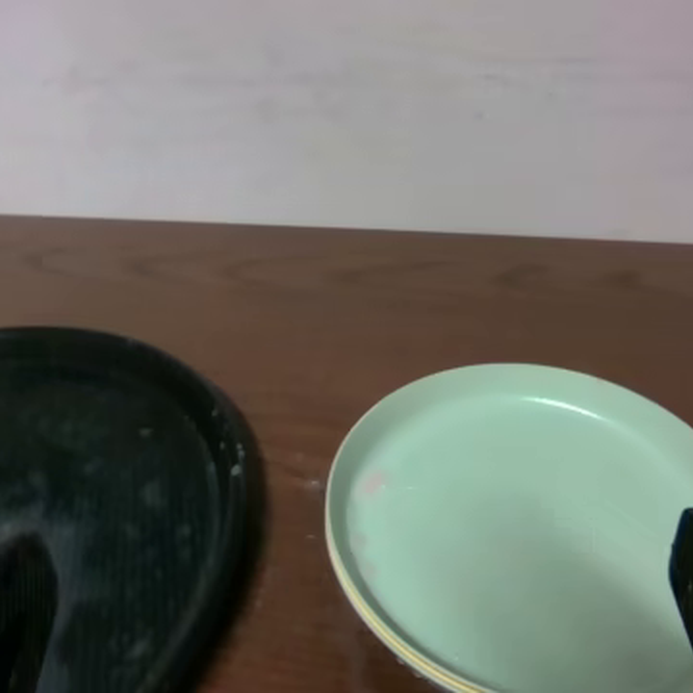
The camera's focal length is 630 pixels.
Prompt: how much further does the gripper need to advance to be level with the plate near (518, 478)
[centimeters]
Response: Around 18.9 centimeters

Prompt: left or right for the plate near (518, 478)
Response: Right

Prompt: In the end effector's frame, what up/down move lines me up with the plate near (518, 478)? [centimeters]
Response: 12.2 centimeters down

